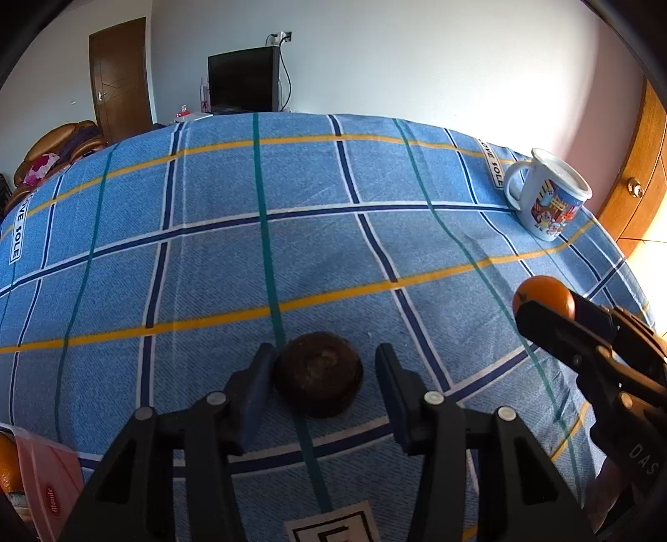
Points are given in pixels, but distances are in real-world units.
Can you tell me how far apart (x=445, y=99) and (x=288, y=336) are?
1109 millimetres

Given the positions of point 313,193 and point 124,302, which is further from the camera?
point 313,193

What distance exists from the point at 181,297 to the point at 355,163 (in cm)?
18.2

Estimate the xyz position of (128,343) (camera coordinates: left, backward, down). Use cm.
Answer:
(11.5, -11.2, 3.4)

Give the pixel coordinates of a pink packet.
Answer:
[46,480]

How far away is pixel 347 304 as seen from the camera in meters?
0.147

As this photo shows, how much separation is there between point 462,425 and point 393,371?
0.121ft

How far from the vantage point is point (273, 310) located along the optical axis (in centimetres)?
14.0

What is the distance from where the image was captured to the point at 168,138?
17.6cm

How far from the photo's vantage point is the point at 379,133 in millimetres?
225

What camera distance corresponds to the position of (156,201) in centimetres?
16.6

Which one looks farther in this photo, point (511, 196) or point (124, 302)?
point (511, 196)

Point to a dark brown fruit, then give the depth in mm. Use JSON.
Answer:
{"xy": [318, 374], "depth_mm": 100}

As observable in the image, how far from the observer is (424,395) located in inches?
2.98

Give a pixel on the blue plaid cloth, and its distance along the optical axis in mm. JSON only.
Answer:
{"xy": [292, 259], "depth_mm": 166}

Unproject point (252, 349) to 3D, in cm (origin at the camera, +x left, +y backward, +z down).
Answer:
(3.8, -12.4, 3.3)

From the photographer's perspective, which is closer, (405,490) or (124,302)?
(405,490)

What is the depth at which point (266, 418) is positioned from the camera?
4.05 inches

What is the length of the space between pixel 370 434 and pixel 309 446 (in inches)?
1.12

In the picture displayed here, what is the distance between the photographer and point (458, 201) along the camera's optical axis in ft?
0.783
